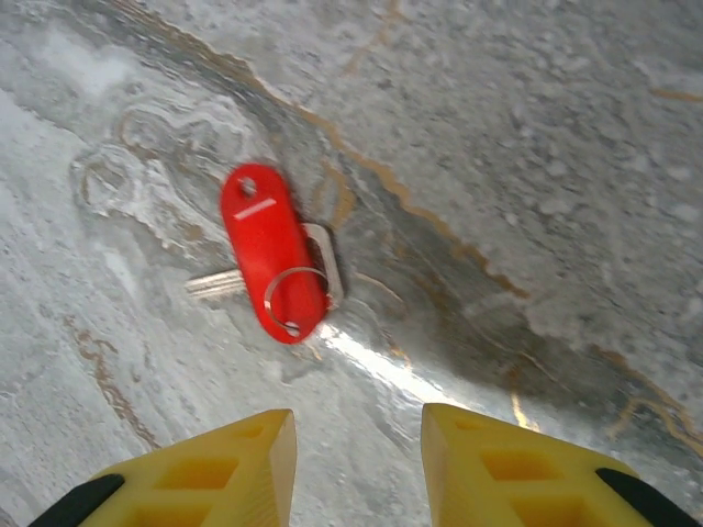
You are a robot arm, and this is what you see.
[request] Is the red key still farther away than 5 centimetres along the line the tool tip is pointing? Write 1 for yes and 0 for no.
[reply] 0
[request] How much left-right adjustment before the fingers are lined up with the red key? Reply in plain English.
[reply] For the red key: 2.4 centimetres to the left.
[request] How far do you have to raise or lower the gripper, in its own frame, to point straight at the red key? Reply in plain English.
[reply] Go 3.2 centimetres up.
